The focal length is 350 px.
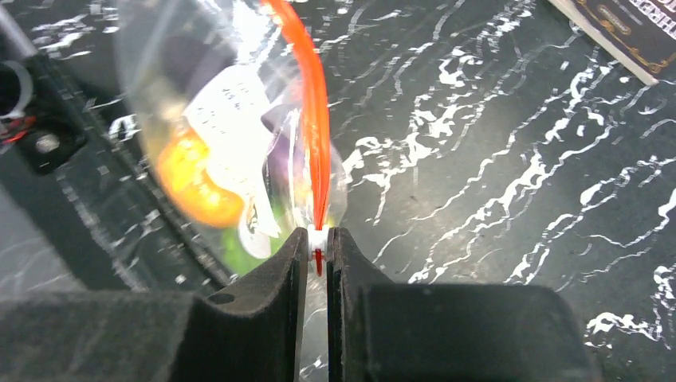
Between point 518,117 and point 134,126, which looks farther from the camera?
point 134,126

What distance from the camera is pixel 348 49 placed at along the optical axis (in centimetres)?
36.7

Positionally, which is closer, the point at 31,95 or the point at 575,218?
the point at 575,218

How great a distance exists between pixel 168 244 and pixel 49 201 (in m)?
0.148

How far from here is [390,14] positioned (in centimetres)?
36.7

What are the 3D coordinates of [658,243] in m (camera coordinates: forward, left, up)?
(0.332, -0.311, -0.047)

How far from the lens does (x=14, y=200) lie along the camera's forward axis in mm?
386

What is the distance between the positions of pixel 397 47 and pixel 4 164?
1.507ft

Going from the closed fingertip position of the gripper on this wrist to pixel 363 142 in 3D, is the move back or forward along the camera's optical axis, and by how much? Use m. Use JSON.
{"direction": "forward", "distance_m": 0.211}

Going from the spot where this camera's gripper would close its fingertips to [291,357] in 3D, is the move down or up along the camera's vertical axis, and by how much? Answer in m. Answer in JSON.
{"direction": "down", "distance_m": 0.024}

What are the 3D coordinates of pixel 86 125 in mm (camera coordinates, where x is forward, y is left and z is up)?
(385, 284, 78)

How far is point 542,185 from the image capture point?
1.128 ft

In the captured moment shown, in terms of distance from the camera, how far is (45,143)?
382mm

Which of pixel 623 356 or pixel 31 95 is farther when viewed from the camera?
pixel 31 95

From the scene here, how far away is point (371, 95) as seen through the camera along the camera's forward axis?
362 mm

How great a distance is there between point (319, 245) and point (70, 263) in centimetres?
37.5

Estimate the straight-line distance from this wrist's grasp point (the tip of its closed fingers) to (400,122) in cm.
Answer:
24.0

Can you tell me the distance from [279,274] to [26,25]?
1.676 feet

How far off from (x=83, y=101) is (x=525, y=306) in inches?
19.01

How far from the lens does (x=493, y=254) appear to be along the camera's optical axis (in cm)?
34.3

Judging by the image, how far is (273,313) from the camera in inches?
2.57

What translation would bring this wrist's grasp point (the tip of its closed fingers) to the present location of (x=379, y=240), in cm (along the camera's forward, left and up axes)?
(20.3, -5.0, -3.0)

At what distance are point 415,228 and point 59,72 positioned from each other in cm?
43.7

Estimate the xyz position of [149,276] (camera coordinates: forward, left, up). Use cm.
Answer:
(36.9, 20.3, -8.8)

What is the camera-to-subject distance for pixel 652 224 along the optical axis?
0.334 m
